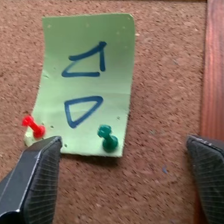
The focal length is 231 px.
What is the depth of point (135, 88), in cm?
12.1
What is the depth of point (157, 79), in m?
0.122
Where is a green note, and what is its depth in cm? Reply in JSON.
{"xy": [88, 83], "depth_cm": 12.4}
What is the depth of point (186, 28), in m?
0.135
